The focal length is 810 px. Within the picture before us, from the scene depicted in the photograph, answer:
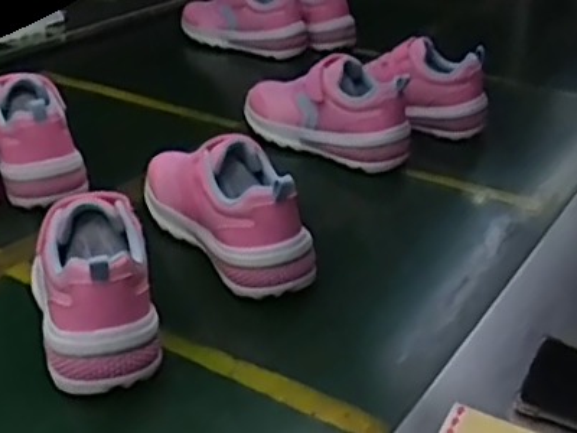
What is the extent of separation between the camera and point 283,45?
113.7cm

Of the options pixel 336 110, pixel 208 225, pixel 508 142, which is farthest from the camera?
pixel 508 142

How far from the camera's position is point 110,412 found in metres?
0.530

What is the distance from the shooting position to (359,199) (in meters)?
0.849

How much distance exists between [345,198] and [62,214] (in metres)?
0.370

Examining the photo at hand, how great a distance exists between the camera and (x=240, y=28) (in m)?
1.154

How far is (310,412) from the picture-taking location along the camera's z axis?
53.0 centimetres

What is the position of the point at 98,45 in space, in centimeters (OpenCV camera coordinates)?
(-30.6, -27.6, 130.8)

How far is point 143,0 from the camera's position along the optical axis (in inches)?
61.25

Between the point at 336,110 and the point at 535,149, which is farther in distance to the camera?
the point at 535,149

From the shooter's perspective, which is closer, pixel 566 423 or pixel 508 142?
pixel 566 423

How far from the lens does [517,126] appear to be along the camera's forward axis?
4.313ft

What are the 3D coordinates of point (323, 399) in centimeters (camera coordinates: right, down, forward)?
(2.4, 12.2, 53.9)

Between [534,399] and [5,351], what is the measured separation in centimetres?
47.1

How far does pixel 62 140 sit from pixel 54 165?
4.1cm

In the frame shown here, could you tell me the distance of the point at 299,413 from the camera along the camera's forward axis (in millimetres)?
526

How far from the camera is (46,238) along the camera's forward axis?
0.553m

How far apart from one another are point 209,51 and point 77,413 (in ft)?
2.511

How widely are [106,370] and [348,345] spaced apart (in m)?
0.426

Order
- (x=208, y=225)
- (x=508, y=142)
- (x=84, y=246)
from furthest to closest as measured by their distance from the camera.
(x=508, y=142) > (x=208, y=225) > (x=84, y=246)

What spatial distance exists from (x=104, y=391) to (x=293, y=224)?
194 millimetres

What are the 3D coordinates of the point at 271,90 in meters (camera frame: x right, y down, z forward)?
(-0.018, -0.138, 0.885)

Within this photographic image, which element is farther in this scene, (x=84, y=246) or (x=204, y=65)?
(x=204, y=65)
